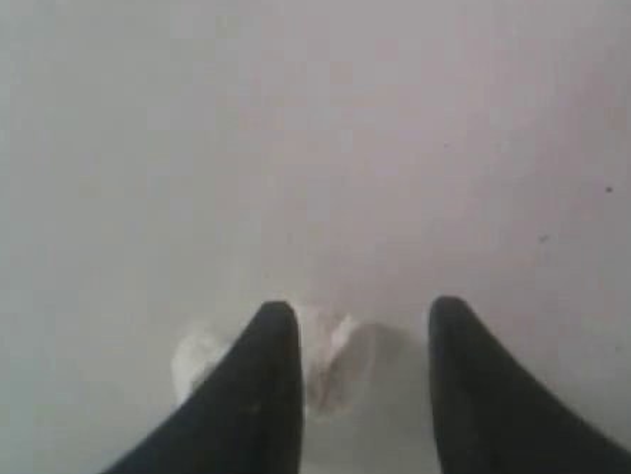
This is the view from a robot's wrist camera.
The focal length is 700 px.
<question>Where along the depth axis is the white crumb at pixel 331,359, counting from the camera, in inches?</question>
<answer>5.7 inches</answer>
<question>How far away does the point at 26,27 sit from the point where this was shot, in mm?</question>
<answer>131 millimetres</answer>
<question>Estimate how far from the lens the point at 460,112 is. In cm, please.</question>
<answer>13.3 centimetres</answer>
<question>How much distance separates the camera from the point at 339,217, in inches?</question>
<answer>5.5 inches</answer>
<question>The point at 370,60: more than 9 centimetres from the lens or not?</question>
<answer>yes</answer>
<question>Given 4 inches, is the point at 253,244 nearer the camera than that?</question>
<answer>no</answer>
